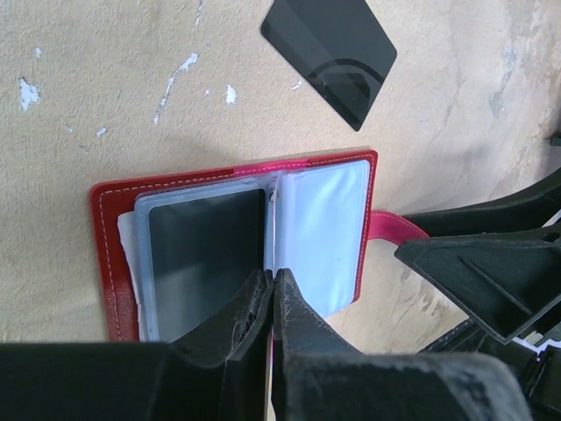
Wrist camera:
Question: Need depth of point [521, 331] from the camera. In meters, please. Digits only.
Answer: 0.207

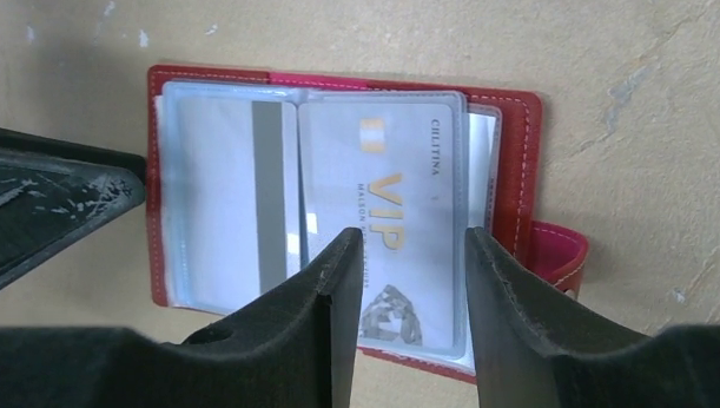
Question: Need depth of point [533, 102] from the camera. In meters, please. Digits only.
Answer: 0.152

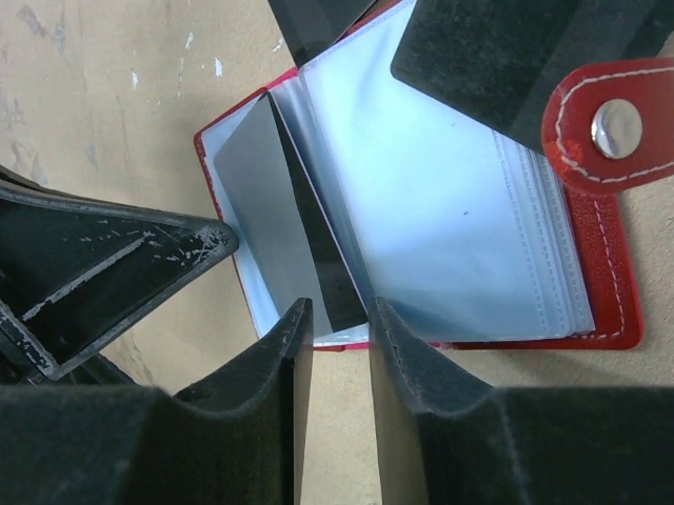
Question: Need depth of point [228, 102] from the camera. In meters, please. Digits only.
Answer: 0.190

